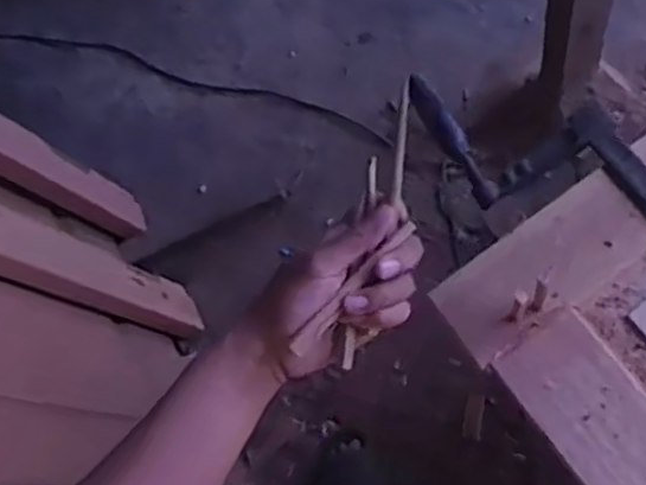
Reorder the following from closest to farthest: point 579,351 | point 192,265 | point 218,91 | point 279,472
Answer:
point 579,351 < point 279,472 < point 192,265 < point 218,91

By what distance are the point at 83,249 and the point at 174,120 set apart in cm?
64.6

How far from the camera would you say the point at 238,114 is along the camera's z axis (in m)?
1.986

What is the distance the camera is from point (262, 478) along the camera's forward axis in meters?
1.550

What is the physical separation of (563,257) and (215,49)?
5.041 feet

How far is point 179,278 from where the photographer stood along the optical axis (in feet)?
6.059

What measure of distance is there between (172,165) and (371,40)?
2.013 ft

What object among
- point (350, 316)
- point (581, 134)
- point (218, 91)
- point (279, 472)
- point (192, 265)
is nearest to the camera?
point (350, 316)

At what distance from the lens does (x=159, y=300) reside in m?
1.710

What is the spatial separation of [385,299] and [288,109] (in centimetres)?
144.4

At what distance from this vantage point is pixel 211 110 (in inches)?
82.76

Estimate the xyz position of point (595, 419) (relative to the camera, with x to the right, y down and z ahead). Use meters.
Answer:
(0.250, 0.163, 0.654)

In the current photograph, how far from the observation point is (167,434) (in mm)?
530

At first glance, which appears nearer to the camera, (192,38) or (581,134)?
(581,134)

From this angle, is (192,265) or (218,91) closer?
(192,265)

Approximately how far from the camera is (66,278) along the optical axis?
156.6 cm

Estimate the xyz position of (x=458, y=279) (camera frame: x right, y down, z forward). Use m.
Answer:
(0.137, 0.037, 0.745)

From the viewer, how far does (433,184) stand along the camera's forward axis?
1755 mm

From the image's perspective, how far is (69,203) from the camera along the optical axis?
1770 mm

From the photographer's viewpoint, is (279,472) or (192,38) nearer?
(279,472)

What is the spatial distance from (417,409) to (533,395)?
2.793ft

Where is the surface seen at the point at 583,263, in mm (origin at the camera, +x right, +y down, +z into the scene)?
(261, 21, 719)

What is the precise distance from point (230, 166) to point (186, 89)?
323mm
